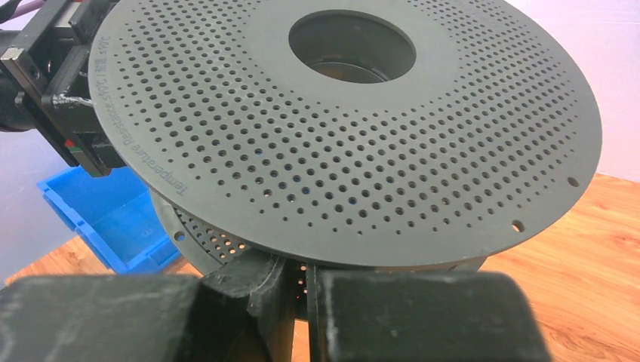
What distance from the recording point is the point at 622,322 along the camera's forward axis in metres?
0.355

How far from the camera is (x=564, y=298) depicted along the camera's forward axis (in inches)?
15.05

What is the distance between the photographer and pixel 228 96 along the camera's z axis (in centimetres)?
10.2

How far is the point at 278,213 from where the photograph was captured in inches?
3.24

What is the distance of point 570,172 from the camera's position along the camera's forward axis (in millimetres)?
101

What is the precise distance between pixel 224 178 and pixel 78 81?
132mm

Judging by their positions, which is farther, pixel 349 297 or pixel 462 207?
pixel 462 207

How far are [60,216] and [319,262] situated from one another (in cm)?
60.2

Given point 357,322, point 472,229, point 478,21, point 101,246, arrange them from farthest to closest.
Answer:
point 101,246 > point 478,21 > point 472,229 > point 357,322

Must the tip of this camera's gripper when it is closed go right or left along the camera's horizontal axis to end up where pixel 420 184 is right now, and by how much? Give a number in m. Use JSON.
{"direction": "right", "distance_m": 0.036}

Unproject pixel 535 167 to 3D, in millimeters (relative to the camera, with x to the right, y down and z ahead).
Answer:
(69, -4, 101)

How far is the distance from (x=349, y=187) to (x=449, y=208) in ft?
0.093

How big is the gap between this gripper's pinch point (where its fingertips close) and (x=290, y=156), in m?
0.062

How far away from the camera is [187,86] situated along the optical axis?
4.08 inches

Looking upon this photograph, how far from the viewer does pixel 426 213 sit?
0.089m

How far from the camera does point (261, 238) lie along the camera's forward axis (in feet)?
0.256

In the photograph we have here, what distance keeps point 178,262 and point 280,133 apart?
462 millimetres

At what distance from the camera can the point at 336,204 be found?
0.286ft

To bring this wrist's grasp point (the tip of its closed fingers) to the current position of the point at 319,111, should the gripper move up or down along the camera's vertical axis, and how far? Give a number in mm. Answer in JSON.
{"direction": "up", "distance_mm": 40}

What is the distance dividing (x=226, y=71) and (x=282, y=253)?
6.7cm

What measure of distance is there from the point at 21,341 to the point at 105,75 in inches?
3.78

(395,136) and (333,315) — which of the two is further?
(395,136)

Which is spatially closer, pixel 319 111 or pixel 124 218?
pixel 319 111

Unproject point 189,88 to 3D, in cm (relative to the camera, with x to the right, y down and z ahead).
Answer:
(-4.1, -2.9, 10.3)

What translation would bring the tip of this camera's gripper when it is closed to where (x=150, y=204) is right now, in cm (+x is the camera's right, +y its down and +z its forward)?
(-30.7, 2.9, 45.8)

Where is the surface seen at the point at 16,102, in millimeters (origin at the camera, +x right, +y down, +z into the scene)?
(-139, -36, 149)

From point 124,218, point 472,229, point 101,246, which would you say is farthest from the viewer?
point 124,218
